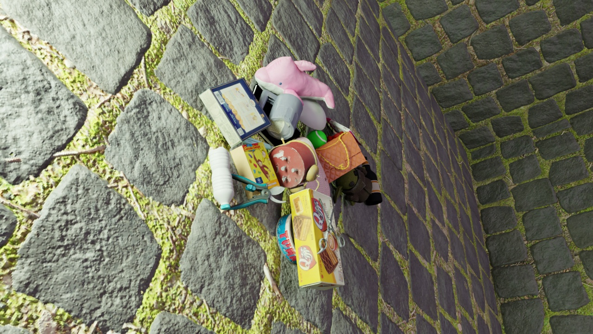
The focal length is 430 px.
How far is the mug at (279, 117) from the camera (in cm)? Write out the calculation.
Edges: (285, 92), (285, 139)
True span ~ 12.7 cm
Span in the image = 139 - 92 = 47 px
Depth = focal length * true span / span in the image = 430 * 12.7 / 47 = 116.2 cm
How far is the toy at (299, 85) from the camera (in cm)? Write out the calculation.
Edges: (254, 74), (333, 95)
True span ~ 23.9 cm
Span in the image = sqrt((333 - 254)**2 + (95 - 74)**2) = 82 px
Depth = focal length * true span / span in the image = 430 * 23.9 / 82 = 125.3 cm
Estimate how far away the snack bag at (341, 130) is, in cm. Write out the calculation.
Edges: (327, 139), (361, 144)
True span ~ 11.4 cm
Span in the image = sqrt((361 - 327)**2 + (144 - 139)**2) = 34 px
Depth = focal length * true span / span in the image = 430 * 11.4 / 34 = 144.2 cm
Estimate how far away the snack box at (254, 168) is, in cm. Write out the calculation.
Edges: (253, 143), (270, 189)
True span ~ 11.9 cm
Span in the image = sqrt((270 - 253)**2 + (189 - 143)**2) = 49 px
Depth = focal length * true span / span in the image = 430 * 11.9 / 49 = 104.4 cm
